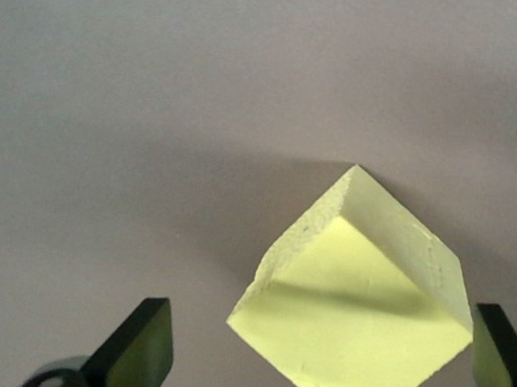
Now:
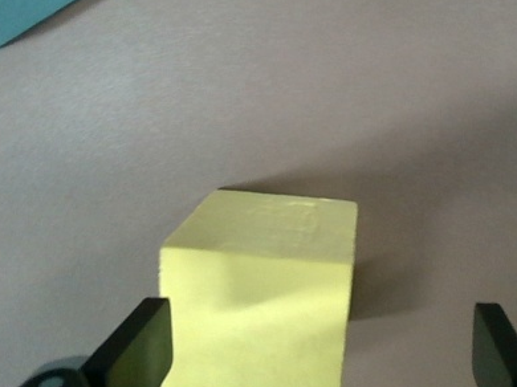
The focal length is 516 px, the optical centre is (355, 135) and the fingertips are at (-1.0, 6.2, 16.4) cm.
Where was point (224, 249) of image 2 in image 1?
[383, 252]
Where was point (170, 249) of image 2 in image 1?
[342, 221]
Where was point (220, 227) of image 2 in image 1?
[372, 219]
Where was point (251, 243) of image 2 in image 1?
[400, 259]
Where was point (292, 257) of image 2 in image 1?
[432, 298]
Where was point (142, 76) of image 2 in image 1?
[364, 20]
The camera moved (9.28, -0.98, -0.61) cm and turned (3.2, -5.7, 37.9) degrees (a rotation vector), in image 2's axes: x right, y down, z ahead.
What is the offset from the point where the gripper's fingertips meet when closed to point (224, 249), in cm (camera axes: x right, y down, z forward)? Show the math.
Match in image 1: (383, 252)
Lens distortion: small
With the camera's turn undone = (383, 252) rotated by (-3.2, 5.7, -37.9) degrees = (510, 223)
Disparity in x = 510 - 224 = 286 px
Pixels from centre = 510 - 355 = 155 px
Depth = (focal length · move right - pixels from centre · move ahead) / disparity = (516 · 9.28 - 155 · (-0.61)) / 286 = (4788.48 - (-94.55)) / 286 = 4883.03 / 286 = 17.1 cm
Right of the camera = (x - centre x) · depth / focal length = (224 - 355) · 17.1 / 516 = -4.3 cm
Down from the camera = (y - centre y) · depth / focal length = (249 - 135) · 17.1 / 516 = 3.8 cm
Offset = (right, down, depth) - fingertips = (-4.3, 3.8, 17.1) - (-1.0, 6.2, 16.4) = (-3.3, -2.4, 0.7) cm
Would the fingertips close on that exact spot? no
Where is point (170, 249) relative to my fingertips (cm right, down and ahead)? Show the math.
Match in image 1: (342, 221)
Lens distortion: small
With the camera's turn undone = (342, 221) rotated by (-3.2, 5.7, -37.9) degrees = (456, 223)
Disparity in x = 456 - 170 = 286 px
Pixels from centre = 456 - 355 = 101 px
Depth = (focal length · move right - pixels from centre · move ahead) / disparity = (516 · 9.28 - 101 · (-0.61)) / 286 = (4788.48 - (-61.61)) / 286 = 4850.09 / 286 = 17.0 cm
Right of the camera = (x - centre x) · depth / focal length = (170 - 355) · 17.0 / 516 = -6.1 cm
Down from the camera = (y - centre y) · depth / focal length = (249 - 135) · 17.0 / 516 = 3.8 cm
Offset = (right, down, depth) - fingertips = (-6.1, 3.8, 17.0) - (-1.0, 6.2, 16.4) = (-5.1, -2.4, 0.6) cm
Would the fingertips close on that exact spot? no
